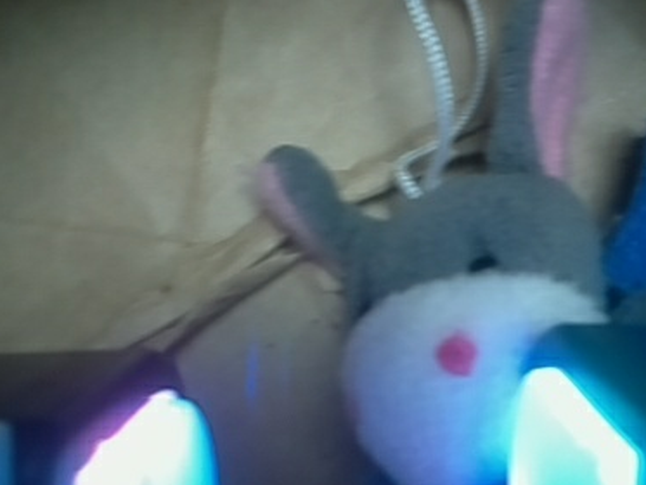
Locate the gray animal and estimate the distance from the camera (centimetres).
x=465, y=317, 8 cm
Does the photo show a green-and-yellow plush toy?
no
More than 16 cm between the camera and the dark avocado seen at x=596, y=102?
This photo doesn't show any dark avocado.
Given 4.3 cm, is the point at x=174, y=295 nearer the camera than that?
no
